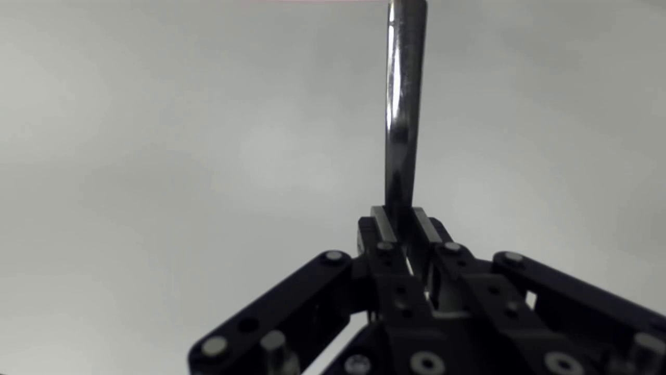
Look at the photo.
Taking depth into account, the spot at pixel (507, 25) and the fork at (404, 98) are 9.7 cm apart.
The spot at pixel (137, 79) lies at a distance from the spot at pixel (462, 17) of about 18.7 cm.
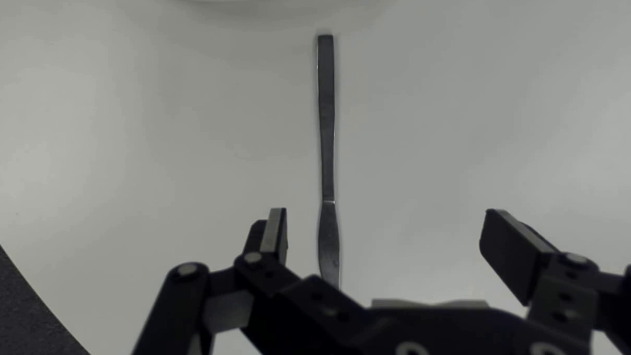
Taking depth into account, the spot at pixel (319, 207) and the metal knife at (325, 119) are 6.8 cm apart.
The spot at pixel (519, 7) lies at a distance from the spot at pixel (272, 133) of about 16.7 cm.
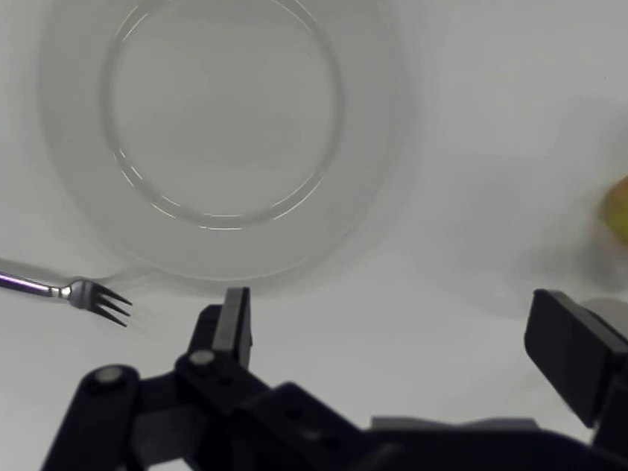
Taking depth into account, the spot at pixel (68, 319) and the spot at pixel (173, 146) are 16.8 cm apart.
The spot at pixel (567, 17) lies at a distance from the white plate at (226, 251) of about 30.9 cm.
